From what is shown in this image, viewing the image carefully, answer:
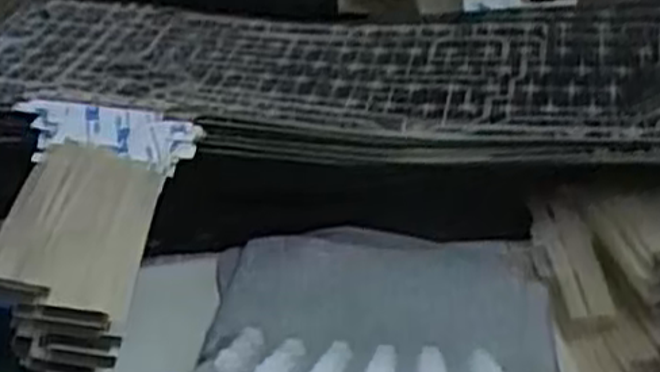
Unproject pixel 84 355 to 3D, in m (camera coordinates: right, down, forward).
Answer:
(-0.097, 0.067, 0.368)

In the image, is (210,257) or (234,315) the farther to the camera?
(210,257)

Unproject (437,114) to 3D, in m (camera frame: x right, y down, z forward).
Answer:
(0.052, -0.035, 0.459)

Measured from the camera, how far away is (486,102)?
464mm

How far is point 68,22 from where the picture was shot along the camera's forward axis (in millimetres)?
537

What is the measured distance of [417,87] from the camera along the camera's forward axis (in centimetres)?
48.5

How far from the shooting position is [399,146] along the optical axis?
1.441 ft

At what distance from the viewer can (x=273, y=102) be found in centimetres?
47.0

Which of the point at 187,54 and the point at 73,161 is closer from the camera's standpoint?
the point at 73,161

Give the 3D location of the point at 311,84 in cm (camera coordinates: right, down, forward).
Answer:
(-0.9, -5.2, 48.6)

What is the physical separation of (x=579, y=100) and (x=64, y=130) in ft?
0.802

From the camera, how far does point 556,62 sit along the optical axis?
0.489m

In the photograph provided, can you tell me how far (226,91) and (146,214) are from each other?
8.9 cm

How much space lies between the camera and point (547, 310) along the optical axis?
1.516ft

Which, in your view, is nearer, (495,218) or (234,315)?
(234,315)

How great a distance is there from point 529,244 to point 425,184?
94mm

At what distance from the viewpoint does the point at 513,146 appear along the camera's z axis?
0.432m

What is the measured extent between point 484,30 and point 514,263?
0.134m

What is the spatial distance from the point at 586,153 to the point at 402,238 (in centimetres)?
11.0

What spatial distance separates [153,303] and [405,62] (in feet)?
0.598

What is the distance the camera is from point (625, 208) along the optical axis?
17.74 inches
